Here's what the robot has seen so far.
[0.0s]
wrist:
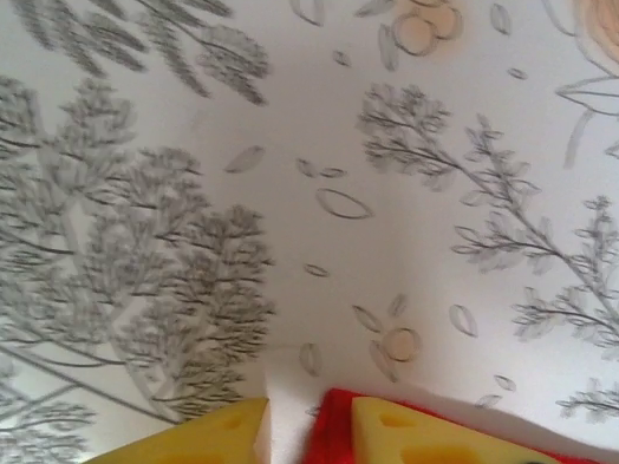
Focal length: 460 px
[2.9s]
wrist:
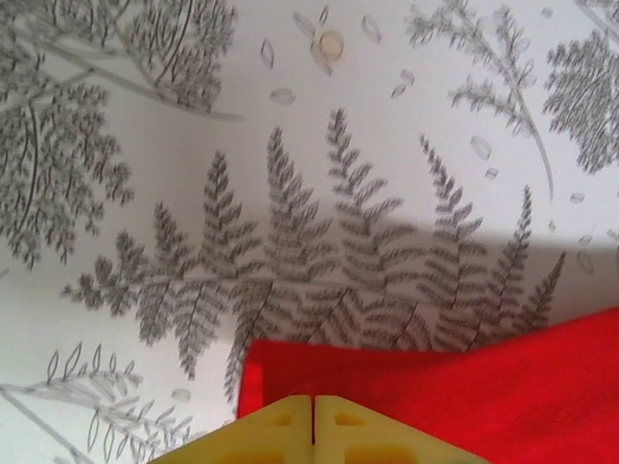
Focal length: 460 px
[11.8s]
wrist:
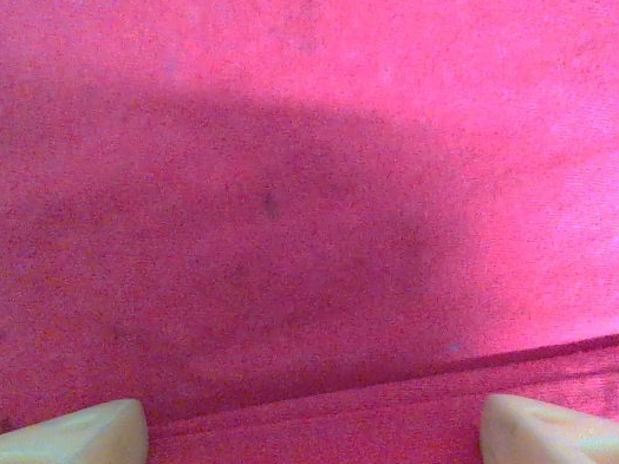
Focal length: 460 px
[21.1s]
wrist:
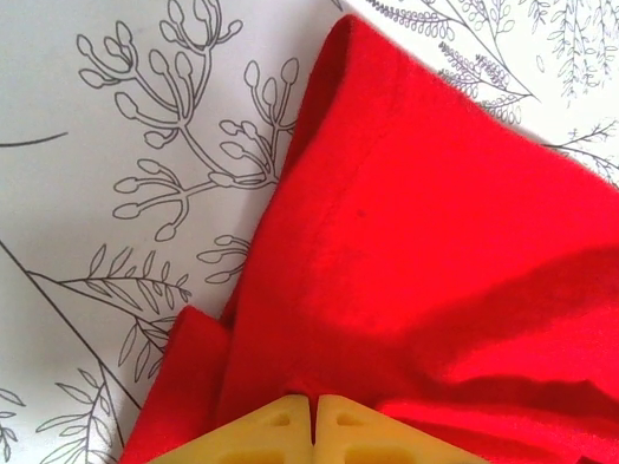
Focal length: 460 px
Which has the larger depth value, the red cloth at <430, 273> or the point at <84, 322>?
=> red cloth at <430, 273>
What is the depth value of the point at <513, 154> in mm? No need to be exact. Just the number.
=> 134
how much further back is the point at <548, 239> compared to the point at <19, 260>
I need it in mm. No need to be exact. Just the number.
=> 60
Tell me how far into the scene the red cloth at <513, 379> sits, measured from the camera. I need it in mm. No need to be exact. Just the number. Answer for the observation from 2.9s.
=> 154
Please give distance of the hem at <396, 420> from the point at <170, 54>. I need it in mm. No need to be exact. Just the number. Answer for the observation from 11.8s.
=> 89
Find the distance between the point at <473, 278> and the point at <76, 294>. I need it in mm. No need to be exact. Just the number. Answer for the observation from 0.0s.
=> 80
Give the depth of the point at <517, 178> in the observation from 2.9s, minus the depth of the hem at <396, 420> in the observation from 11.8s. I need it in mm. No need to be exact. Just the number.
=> 57
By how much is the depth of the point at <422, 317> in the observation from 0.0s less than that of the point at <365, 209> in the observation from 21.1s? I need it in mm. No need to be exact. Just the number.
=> 22
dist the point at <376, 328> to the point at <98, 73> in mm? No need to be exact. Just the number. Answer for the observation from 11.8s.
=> 76
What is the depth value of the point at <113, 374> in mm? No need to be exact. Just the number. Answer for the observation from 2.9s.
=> 119
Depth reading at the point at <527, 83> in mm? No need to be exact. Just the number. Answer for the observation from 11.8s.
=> 103
